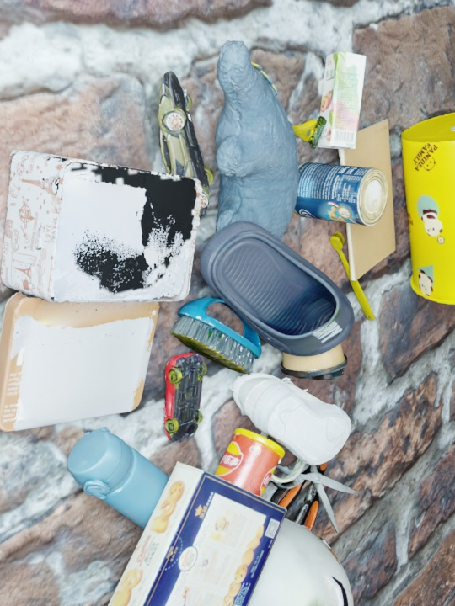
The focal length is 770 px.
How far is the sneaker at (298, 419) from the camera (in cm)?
104.1
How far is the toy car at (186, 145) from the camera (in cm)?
81.5
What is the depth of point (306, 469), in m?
1.17
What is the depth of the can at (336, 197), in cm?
101.5
